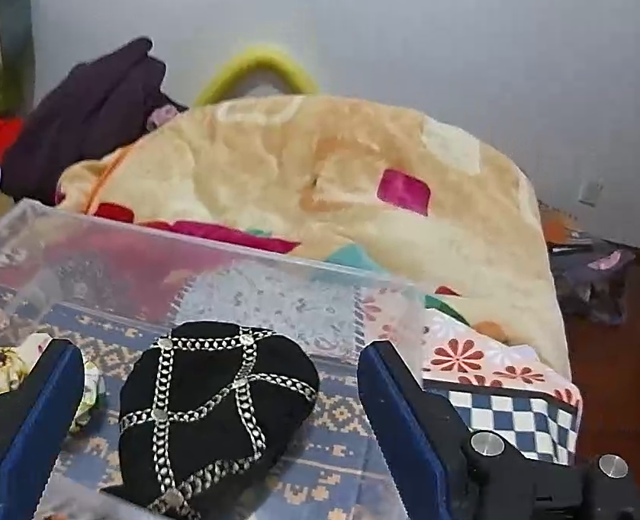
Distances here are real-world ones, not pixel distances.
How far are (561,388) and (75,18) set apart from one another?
1764 mm

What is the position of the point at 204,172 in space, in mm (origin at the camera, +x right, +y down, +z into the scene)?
(-184, -140, 732)

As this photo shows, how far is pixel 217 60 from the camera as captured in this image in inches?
57.39

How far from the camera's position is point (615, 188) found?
1.58 metres

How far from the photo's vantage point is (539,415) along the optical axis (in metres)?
0.28

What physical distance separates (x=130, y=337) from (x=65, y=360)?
0.20m

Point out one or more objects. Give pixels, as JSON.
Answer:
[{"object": "floral yellow scrunchie", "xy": [13, 371]}]

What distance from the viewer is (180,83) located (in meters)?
1.51

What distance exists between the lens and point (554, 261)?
132.3cm

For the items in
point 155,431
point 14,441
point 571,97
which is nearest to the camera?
point 14,441

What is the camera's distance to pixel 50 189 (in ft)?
2.40

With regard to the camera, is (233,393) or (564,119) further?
(564,119)

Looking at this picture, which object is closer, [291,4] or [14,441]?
[14,441]

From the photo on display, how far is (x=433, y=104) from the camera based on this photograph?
1488 mm

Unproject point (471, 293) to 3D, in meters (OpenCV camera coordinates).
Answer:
(0.194, 0.043, 0.579)

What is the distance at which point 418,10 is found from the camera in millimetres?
1310

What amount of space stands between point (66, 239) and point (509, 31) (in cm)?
148.7

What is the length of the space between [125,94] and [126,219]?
35.2 centimetres
